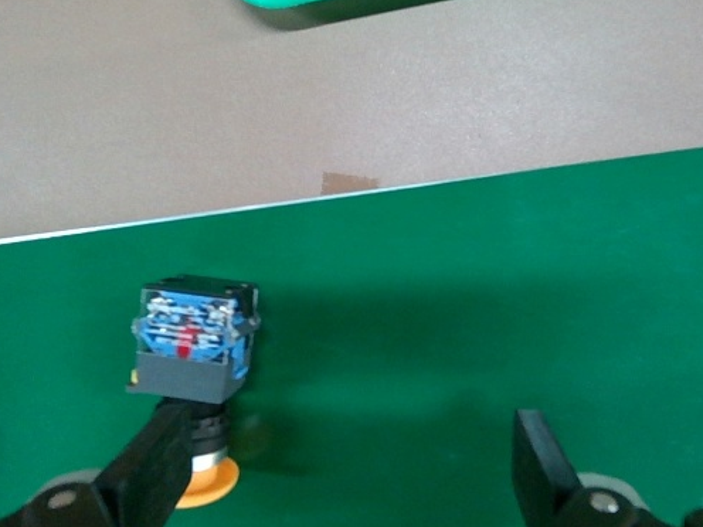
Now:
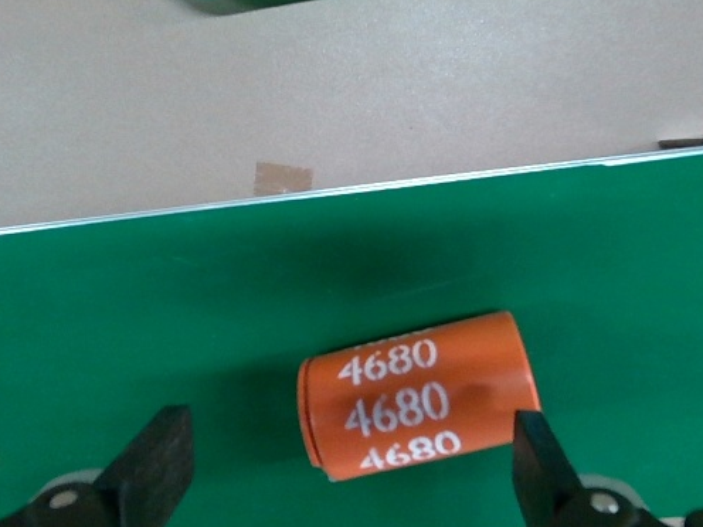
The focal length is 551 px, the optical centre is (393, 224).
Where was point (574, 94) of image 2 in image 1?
[649, 98]
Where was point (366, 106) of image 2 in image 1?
[434, 115]
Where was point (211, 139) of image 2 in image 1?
[280, 150]
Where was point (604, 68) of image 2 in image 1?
[679, 71]
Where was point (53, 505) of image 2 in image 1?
on the gripper
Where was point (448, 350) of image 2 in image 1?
moved
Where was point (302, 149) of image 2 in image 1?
[369, 158]
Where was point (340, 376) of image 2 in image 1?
moved
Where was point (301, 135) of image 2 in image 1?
[368, 144]
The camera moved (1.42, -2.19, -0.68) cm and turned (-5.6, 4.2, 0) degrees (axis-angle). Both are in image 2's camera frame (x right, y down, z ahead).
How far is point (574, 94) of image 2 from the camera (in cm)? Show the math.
Same point in image 1: (649, 98)
Lens distortion: small
Corrected for the turn = (649, 98) rotated by (5.6, -4.2, 0) degrees = (608, 45)
Shift in y = 45 - 94 = -49 px
Pixels from centre = 45 - 224 = -179 px
Depth = (focal length * move down - pixels from centre * move ahead) / shift = (551 * (-2.19) - (-179) * (-0.68)) / (-49) = (-1206.69 - 121.72) / (-49) = -1328.41 / (-49) = 27.1 cm
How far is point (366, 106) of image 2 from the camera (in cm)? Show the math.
Same point in image 1: (434, 115)
Lens distortion: small
Corrected for the turn = (434, 115) rotated by (5.6, -4.2, 0) degrees = (394, 58)
Shift in y = 58 - 106 = -48 px
Pixels from centre = 58 - 224 = -166 px
Depth = (focal length * move down - pixels from centre * move ahead) / shift = (551 * (-2.19) - (-166) * (-0.68)) / (-48) = (-1206.69 - 112.88) / (-48) = -1319.57 / (-48) = 27.5 cm
